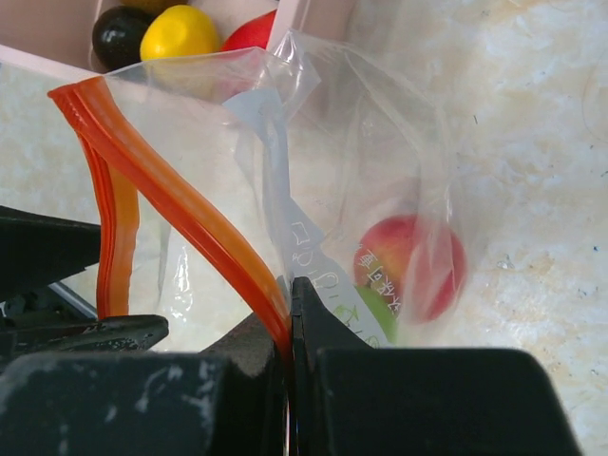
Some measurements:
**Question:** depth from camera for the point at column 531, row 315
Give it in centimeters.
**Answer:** 29.3

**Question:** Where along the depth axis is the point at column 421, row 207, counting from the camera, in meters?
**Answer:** 0.311

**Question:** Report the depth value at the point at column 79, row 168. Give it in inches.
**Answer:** 17.9

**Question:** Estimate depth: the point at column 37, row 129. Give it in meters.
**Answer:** 0.477

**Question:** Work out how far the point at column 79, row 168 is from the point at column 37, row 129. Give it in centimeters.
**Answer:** 9.0

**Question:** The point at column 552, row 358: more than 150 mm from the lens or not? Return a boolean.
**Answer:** true

